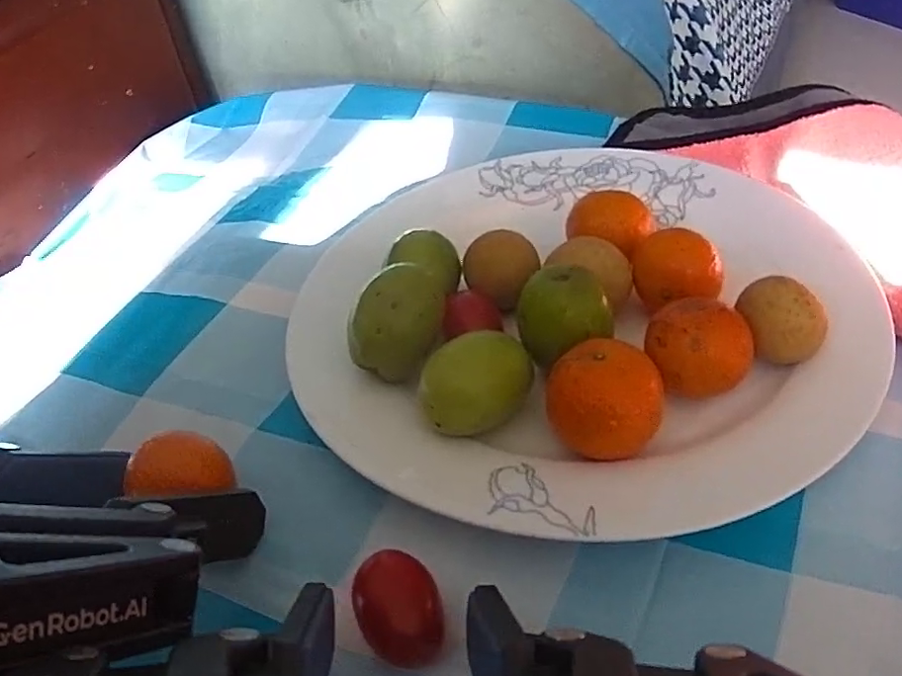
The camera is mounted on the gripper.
is the white plate at column 831, row 397 left or right of the greens in this picture?
A) left
B) right
=> B
Measured against the white plate at column 831, row 397, does the small red tomato at column 397, row 606 sit left or right in the frame?
A) left
B) right
=> A
Is the width of the small red tomato at column 397, row 606 larger than 1 cm?
A) Yes
B) No
=> A
